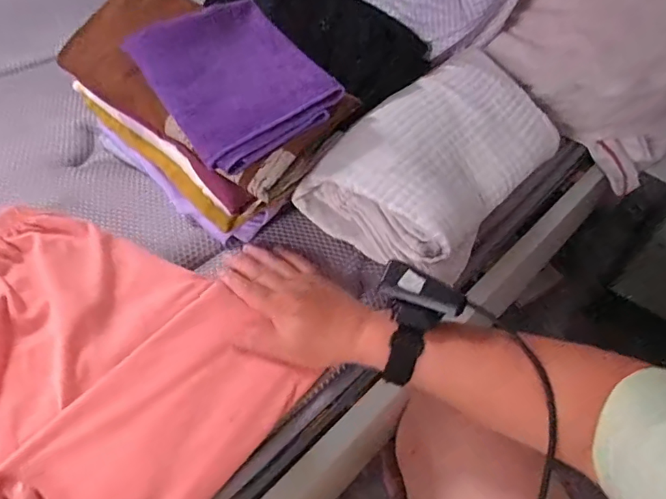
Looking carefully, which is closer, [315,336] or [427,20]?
[315,336]

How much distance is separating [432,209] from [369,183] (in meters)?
0.061

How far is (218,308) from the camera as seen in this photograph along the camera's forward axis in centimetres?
43.6

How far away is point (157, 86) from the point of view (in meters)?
0.445

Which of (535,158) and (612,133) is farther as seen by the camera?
(612,133)

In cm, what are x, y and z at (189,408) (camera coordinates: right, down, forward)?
(-11.0, 12.2, 37.7)

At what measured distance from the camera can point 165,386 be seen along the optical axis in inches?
15.07

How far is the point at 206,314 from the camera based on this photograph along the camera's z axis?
43.1 cm

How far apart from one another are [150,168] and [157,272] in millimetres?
127

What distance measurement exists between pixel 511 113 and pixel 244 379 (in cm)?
38.4

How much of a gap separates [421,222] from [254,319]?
169 millimetres

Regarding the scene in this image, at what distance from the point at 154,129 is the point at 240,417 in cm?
28.1

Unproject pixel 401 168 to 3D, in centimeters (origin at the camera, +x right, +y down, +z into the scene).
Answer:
(6.4, -7.5, 44.9)

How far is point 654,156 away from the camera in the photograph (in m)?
0.642

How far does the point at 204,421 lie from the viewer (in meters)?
0.376

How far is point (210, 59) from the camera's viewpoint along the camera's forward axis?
0.454m

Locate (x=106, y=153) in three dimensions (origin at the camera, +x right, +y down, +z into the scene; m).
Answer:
(-0.266, -0.112, 0.592)

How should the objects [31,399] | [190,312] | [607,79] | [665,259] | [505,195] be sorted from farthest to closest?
[665,259]
[607,79]
[505,195]
[190,312]
[31,399]

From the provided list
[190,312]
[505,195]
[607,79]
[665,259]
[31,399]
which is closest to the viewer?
[31,399]

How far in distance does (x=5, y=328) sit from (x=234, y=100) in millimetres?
268

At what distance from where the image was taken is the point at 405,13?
535 millimetres

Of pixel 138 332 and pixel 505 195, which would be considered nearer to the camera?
pixel 138 332

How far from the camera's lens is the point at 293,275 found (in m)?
0.458
